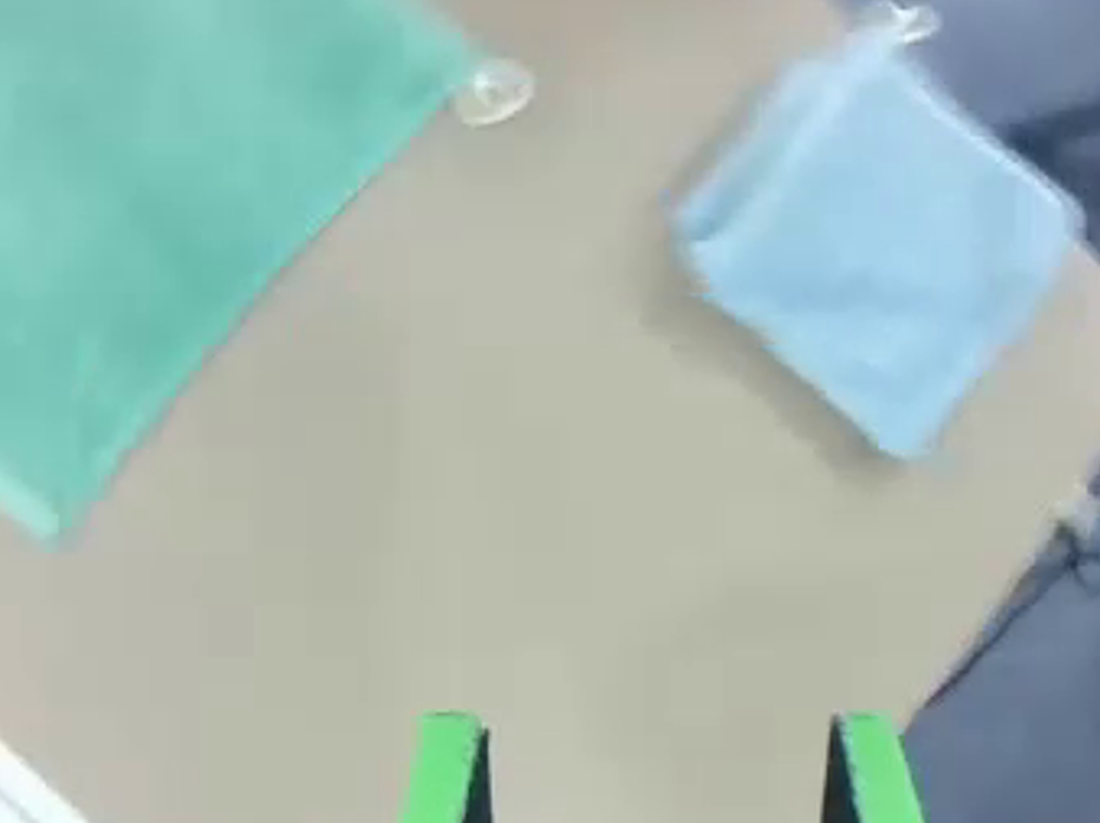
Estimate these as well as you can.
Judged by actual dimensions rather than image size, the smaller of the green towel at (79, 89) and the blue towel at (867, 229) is the blue towel.
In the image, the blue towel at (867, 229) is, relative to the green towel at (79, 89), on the right.
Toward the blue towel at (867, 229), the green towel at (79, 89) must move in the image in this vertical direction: down.
